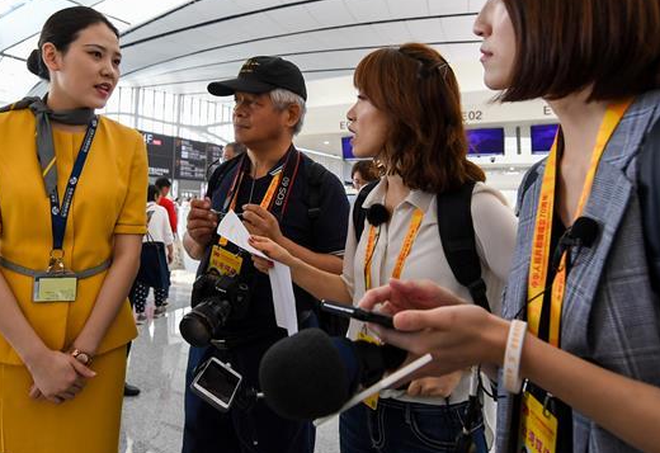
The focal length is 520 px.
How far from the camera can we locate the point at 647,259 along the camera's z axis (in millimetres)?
737

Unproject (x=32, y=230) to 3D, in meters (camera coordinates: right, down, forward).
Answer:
(-0.87, 0.01, 1.48)

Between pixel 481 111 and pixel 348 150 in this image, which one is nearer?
pixel 481 111

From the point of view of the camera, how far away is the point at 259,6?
1136 cm

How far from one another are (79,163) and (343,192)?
3.08 ft

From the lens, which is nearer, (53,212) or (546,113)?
(53,212)

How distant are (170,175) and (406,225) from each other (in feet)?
48.0

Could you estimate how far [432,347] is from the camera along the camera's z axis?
0.73 metres

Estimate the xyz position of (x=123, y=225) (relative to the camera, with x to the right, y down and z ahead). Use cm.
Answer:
(-68, -1, 167)

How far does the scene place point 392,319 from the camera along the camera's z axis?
75cm

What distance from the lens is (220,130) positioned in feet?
90.7

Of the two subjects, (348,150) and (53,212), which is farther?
(348,150)

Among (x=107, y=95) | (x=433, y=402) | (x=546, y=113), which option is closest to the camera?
(x=433, y=402)

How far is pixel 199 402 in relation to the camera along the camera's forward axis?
1854mm

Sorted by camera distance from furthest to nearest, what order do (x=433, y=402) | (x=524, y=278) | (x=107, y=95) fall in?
1. (x=107, y=95)
2. (x=433, y=402)
3. (x=524, y=278)

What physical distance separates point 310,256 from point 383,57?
28.6 inches

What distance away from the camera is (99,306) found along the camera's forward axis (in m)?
1.57

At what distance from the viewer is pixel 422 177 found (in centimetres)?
151

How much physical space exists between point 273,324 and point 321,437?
204cm

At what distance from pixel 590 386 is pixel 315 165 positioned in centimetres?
152

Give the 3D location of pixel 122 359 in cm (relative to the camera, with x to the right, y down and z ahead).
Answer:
(-69, 44, 171)

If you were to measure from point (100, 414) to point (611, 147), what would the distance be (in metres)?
1.56

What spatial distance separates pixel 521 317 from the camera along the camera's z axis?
3.07 ft
